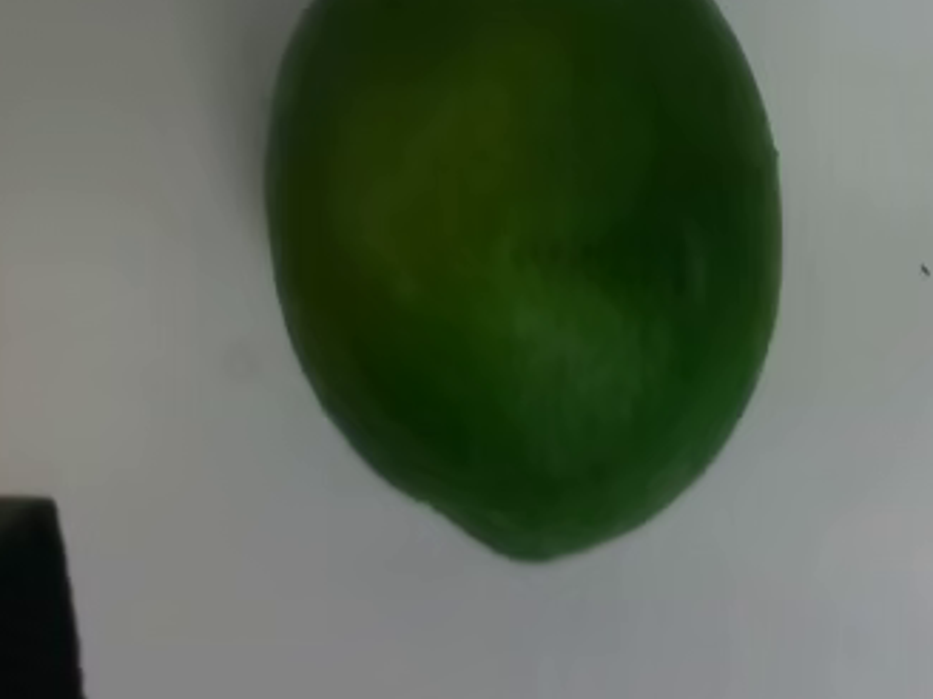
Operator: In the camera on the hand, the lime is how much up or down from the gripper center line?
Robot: 10 mm up
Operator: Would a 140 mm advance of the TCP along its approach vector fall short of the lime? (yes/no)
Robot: no
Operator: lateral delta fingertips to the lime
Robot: 21 mm to the left
